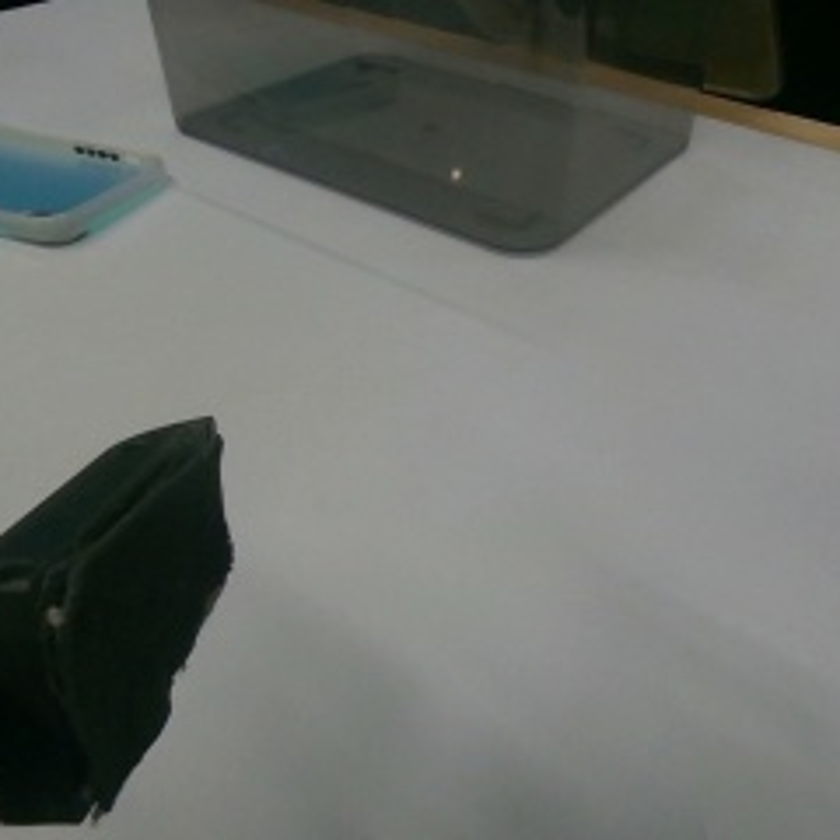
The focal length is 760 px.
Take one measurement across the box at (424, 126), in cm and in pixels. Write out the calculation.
Physical size ≈ 24.8 cm
Opposite edges: (180, 126), (687, 126)
Apparent size = 687 - 180 = 507 px
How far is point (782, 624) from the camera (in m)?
0.18
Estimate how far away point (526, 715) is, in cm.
16.0
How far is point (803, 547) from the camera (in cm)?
19.6
